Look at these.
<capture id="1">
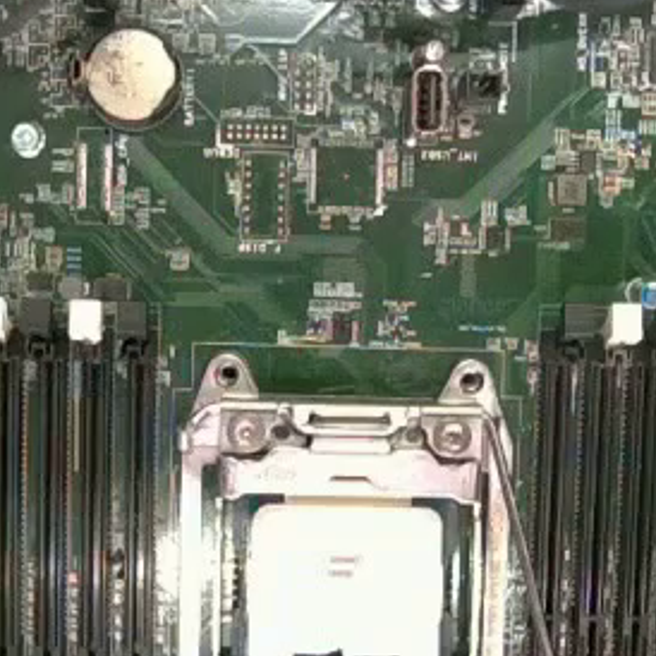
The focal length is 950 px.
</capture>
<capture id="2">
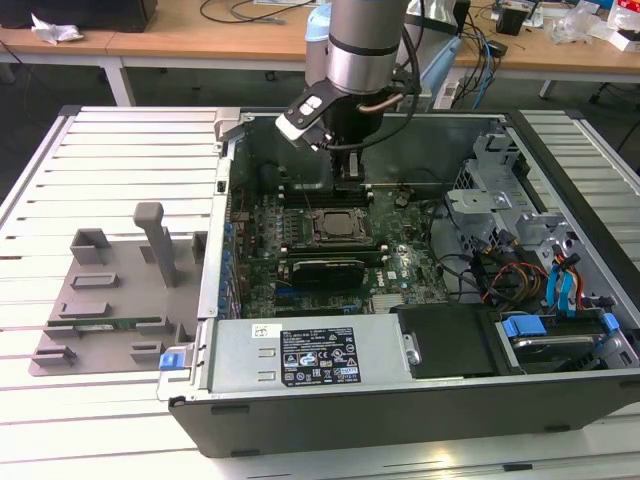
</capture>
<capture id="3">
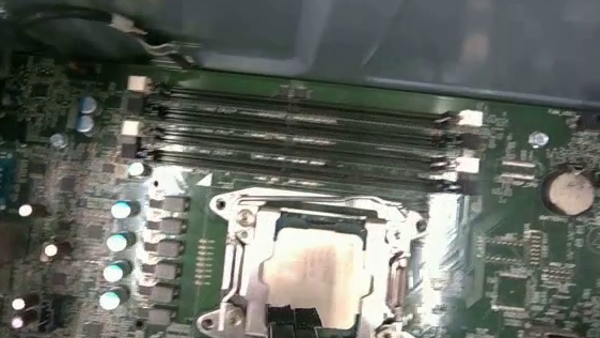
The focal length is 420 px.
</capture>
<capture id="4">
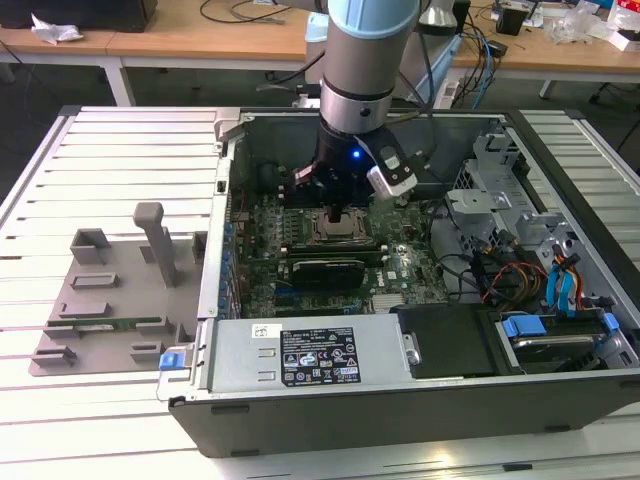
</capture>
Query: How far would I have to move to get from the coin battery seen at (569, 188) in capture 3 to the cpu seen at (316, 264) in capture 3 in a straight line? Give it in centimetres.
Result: 12.4 centimeters.
